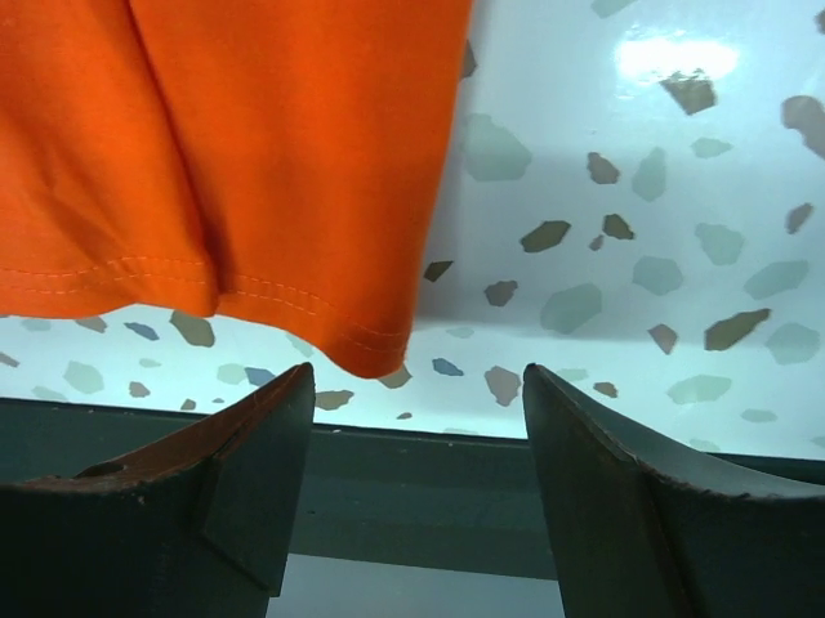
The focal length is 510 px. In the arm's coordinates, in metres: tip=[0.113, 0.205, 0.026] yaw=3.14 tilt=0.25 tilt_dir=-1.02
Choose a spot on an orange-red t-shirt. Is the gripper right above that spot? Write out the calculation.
Orange-red t-shirt: pixel (210, 157)
Going straight down, the gripper lands at: (427, 329)
Gap right in the image ≈ -0.050 m
Gap up in the image ≈ 0.062 m
Image right, in the arm's axes = (cos(yaw), sin(yaw)) = (cos(3.14), sin(3.14)) = (-1.000, 0.002)
Image up, in the arm's axes = (-sin(yaw), cos(yaw)) = (-0.002, -1.000)
Move = gap right × image right + gap up × image up = -0.050 × (-1.000, 0.002) + 0.062 × (-0.002, -1.000) = (0.050, -0.062) m
Goal = tip + move = (0.113, 0.205) + (0.050, -0.062) = (0.163, 0.143) m
Distance to move = √(0.050² + (-0.062)²) = 0.080 m
Lined up (within 0.02 m)? 0.080 ≥ 0.02, so no
